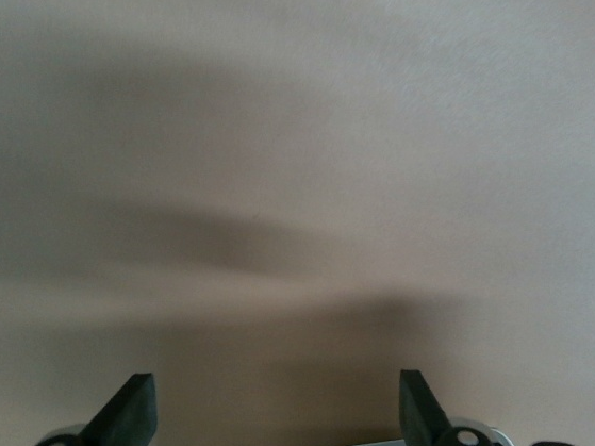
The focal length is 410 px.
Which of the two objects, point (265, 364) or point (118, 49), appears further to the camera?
point (265, 364)

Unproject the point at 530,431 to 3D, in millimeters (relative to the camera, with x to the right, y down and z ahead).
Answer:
(195, 175, 338)

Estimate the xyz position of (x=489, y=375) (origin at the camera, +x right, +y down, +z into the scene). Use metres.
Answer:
(0.148, 0.117, 0.312)

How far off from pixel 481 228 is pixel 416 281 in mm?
55

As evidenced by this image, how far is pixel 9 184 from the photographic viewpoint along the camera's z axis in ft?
0.772

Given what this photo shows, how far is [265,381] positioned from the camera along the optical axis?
30.0 centimetres

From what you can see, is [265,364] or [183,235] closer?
[183,235]

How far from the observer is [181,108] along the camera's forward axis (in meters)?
0.227

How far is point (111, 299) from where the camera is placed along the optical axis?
26.7 cm

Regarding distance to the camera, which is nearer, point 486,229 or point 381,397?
point 486,229

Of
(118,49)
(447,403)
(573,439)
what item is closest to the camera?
(118,49)

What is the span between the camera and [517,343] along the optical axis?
30.3cm

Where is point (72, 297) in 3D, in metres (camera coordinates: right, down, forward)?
(-0.143, 0.048, 0.264)

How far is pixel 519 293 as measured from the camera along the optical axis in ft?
0.941

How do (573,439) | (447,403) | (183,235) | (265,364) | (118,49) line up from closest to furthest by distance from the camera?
(118,49) → (183,235) → (265,364) → (447,403) → (573,439)

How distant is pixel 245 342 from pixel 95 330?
99 mm

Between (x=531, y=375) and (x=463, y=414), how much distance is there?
6.1 cm

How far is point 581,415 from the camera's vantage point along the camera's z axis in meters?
0.336

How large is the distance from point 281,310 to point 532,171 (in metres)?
0.184

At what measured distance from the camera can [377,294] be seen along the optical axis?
27.9 centimetres

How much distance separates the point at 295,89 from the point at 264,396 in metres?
0.217

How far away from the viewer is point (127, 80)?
22.0cm

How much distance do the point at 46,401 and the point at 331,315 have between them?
0.694 ft
